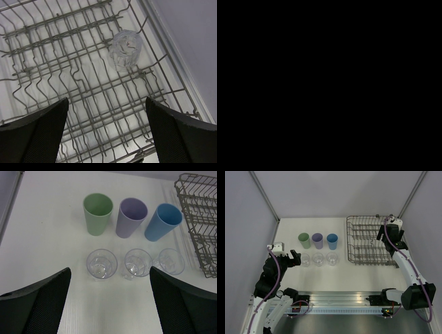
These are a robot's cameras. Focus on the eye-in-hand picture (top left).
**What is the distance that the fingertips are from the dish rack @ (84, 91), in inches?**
about 8.5 in

